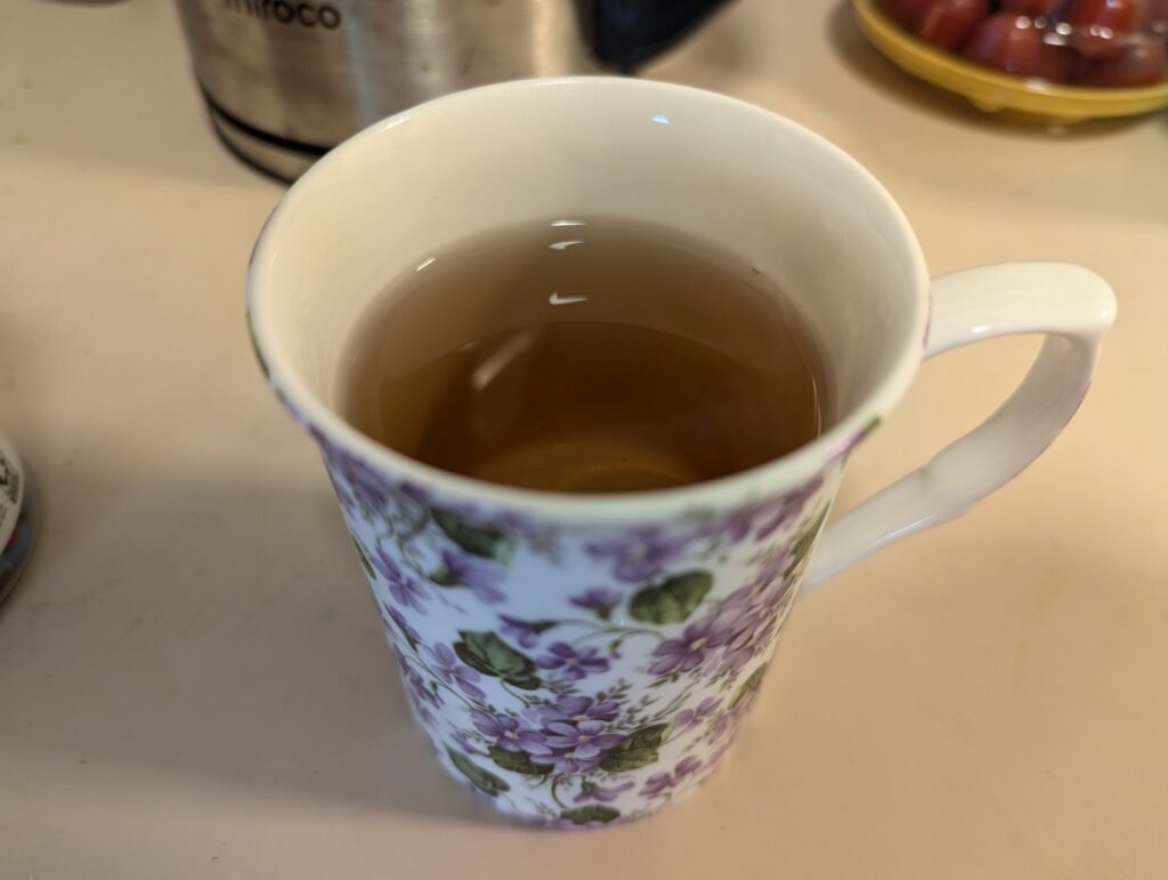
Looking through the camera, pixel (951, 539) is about 10.2 in away.
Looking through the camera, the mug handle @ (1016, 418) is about 8.0 in away.
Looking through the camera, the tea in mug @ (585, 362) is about 9.8 in away.
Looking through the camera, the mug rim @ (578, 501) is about 6.1 in away.
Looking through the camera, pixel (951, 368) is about 11.5 in away.
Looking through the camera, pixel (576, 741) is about 7.7 in away.
